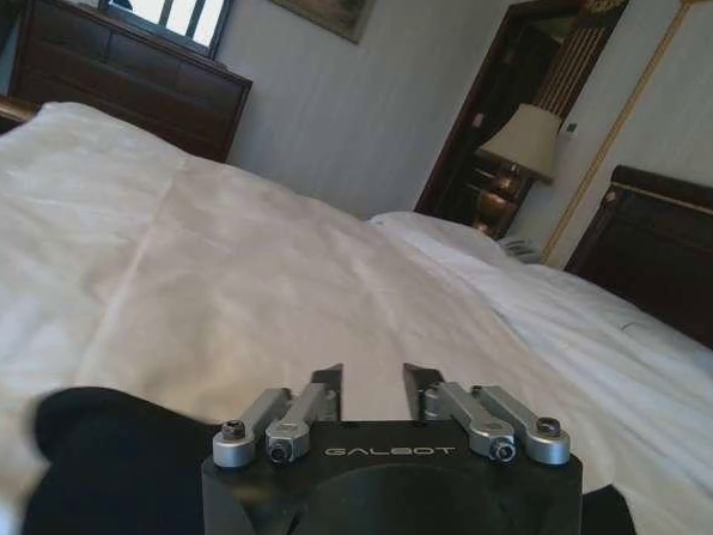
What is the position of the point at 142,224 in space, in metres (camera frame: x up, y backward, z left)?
(0.062, -0.678, 0.309)

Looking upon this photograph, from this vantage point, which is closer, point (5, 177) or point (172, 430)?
point (172, 430)

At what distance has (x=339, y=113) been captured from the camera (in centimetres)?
343.0

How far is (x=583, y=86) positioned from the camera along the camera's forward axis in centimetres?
257.2

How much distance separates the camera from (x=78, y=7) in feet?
7.832

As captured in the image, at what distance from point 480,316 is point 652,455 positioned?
1.296ft

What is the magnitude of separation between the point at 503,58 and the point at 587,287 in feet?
7.695

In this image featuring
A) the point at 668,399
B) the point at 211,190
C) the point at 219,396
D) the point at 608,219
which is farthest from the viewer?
the point at 608,219

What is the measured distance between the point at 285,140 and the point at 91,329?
314.5 centimetres

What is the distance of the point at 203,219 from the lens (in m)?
0.827

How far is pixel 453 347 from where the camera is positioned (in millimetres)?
768

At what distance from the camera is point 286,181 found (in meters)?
3.515

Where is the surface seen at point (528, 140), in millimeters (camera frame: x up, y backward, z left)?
(633, -2368, -856)

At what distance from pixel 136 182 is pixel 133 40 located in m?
2.122

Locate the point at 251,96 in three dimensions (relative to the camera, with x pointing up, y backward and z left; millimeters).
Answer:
(1169, -3220, 716)

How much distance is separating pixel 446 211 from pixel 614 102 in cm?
161.3

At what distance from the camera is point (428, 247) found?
55.87 inches

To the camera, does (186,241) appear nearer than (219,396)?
No

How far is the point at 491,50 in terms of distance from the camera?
350.4 centimetres

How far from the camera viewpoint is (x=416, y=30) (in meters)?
3.366

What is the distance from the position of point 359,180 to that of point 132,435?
347.4 cm

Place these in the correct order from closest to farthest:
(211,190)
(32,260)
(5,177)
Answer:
(32,260)
(5,177)
(211,190)

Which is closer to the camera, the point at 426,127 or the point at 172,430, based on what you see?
the point at 172,430
